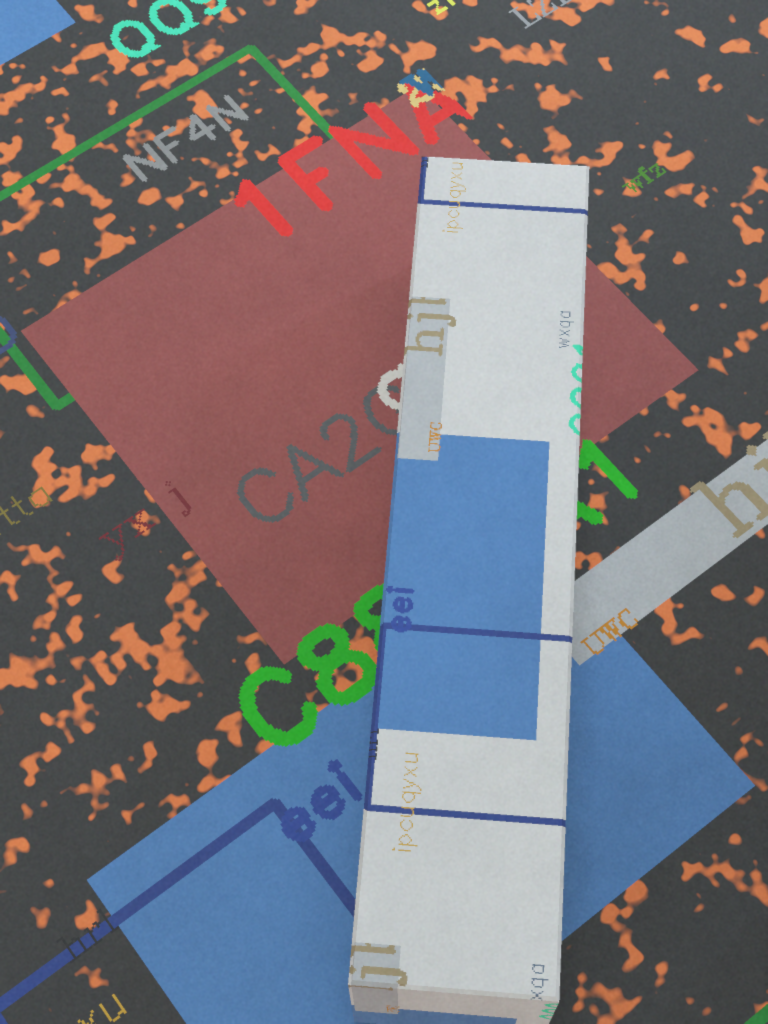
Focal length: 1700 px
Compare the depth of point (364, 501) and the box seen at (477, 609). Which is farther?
Point (364, 501)
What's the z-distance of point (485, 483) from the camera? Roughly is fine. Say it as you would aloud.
Thirty-eight centimetres
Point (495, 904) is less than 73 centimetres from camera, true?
Yes
